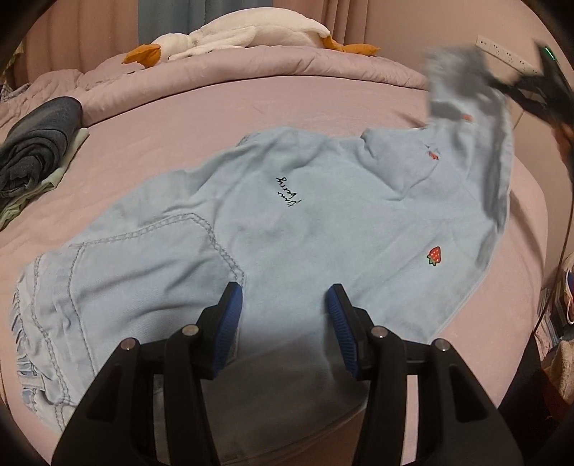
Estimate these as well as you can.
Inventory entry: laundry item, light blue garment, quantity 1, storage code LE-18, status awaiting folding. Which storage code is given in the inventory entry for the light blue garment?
The storage code given is LE-18.

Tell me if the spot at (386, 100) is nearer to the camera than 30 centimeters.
nope

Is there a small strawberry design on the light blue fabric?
Yes, there is.

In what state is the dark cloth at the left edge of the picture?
The dark cloth is rolled or folded into a bundle.

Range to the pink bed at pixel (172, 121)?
26 centimeters

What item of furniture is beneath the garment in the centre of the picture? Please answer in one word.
Bed

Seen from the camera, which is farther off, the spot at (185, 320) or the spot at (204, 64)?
the spot at (204, 64)

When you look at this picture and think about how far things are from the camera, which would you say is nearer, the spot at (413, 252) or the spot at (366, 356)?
the spot at (366, 356)

